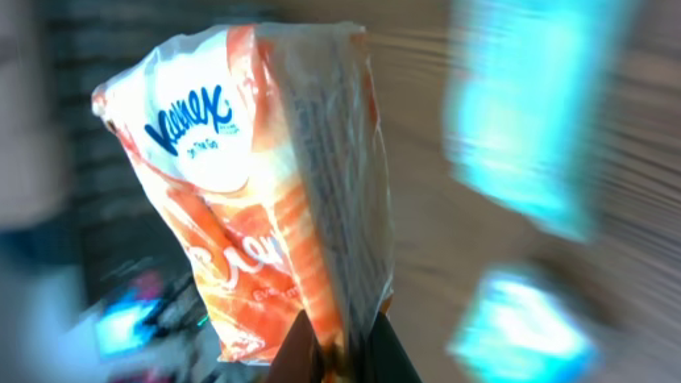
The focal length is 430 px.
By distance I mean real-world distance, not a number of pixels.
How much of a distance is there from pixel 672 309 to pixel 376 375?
0.170 metres

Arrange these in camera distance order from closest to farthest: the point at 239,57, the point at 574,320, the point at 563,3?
the point at 239,57, the point at 563,3, the point at 574,320

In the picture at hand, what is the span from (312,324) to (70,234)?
49.5 centimetres

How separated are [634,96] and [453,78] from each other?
12.0 cm

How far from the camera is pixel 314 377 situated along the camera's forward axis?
70 millimetres

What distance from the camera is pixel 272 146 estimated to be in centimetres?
7.0

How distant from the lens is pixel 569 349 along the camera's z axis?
194 mm

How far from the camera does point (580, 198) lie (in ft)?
0.651

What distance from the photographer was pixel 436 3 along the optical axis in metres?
0.288

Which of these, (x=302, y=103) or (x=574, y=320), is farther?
(x=574, y=320)

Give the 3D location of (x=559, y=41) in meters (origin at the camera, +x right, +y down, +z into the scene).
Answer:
(0.093, -0.064, 0.176)

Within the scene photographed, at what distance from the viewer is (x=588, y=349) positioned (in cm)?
19.7

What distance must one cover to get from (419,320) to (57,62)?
0.418m

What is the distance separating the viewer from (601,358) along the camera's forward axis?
8.02 inches

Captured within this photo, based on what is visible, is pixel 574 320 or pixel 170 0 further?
pixel 170 0

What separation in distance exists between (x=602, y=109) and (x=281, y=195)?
0.177 meters

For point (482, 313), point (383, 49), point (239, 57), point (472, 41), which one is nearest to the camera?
point (239, 57)

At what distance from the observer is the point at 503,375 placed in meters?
0.226

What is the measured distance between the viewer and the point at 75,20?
414 mm

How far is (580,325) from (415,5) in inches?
9.31

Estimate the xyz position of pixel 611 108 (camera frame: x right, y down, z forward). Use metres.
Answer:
(0.122, -0.037, 0.187)

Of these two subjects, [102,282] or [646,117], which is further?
[102,282]

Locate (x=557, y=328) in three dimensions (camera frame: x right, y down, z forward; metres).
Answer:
(0.100, 0.063, 0.196)
